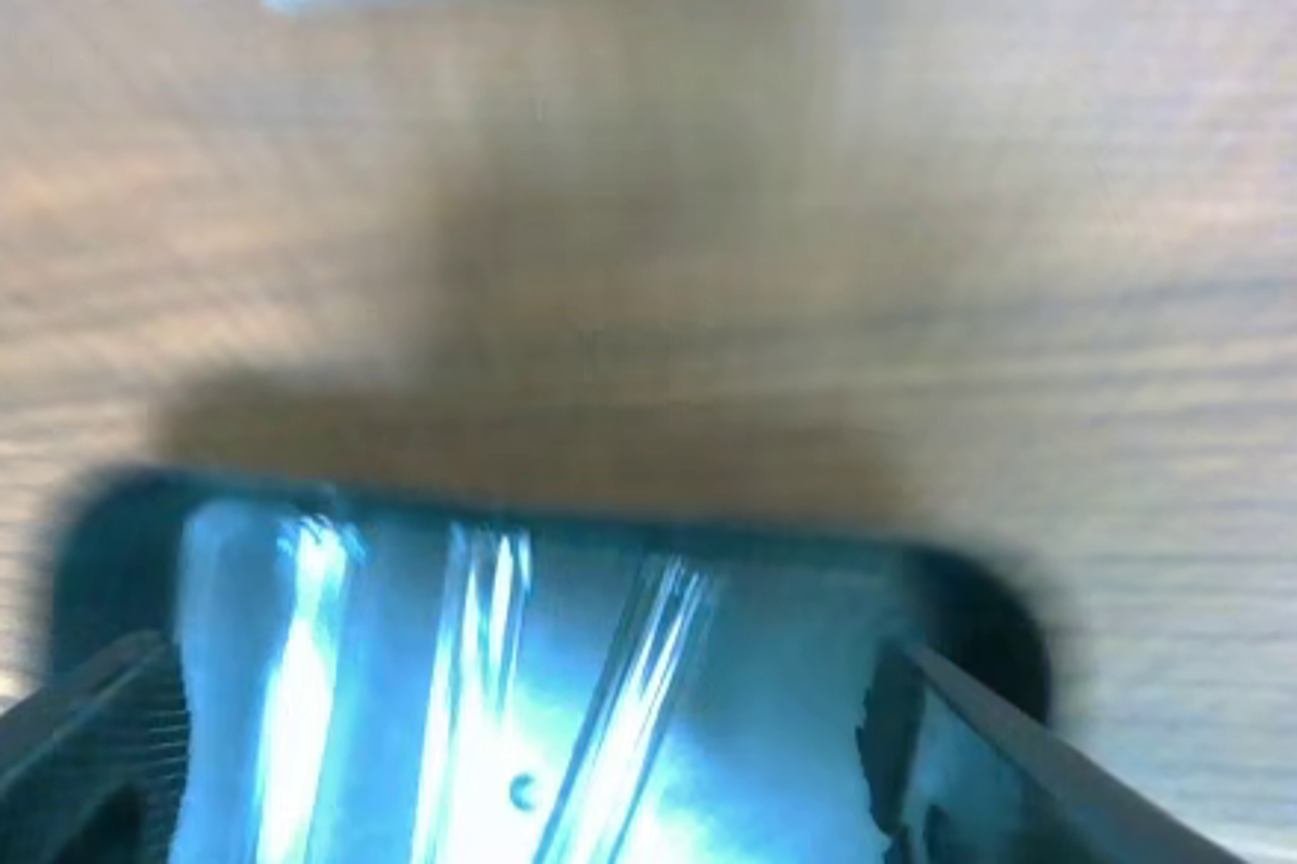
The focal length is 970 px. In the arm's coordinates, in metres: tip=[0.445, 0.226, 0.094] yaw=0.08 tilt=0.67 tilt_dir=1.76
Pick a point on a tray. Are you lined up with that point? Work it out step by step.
Tray: pixel (113, 555)
Spot straight below the gripper: (611, 575)
Error right in the image ≈ -0.104 m
Error up in the image ≈ 0.003 m
Image right, in the arm's axes = (cos(yaw), sin(yaw)) = (cos(0.08), sin(0.08)) = (0.997, 0.080)
Image up, in the arm's axes = (-sin(yaw), cos(yaw)) = (-0.080, 0.997)
Move = error right * image right + error up * image up = -0.104 * (0.997, 0.080) + 0.003 * (-0.080, 0.997) = (-0.104, -0.005) m
Target = tip + move = (0.445, 0.226) + (-0.104, -0.005) = (0.341, 0.221) m
Length of the move = sqrt((-0.104)^2 + (-0.005)^2) = 0.104 m
Lined up (within 0.02 m)? 0.104 >= 0.02, so no
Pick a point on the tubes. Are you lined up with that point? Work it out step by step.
Tubes: pixel (464, 673)
Spot straight below the gripper: (611, 575)
Error right in the image ≈ -0.031 m
Error up in the image ≈ -0.021 m
Image right, in the arm's axes = (cos(yaw), sin(yaw)) = (cos(0.08), sin(0.08)) = (0.997, 0.080)
Image up, in the arm's axes = (-sin(yaw), cos(yaw)) = (-0.080, 0.997)
Move = error right * image right + error up * image up = -0.031 * (0.997, 0.080) + (-0.021) * (-0.080, 0.997) = (-0.029, -0.023) m
Target = tip + move = (0.445, 0.226) + (-0.029, -0.023) = (0.416, 0.203) m
Length of the move = sqrt((-0.029)^2 + (-0.023)^2) = 0.037 m
Lined up (within 0.02 m)? 0.037 >= 0.02, so no
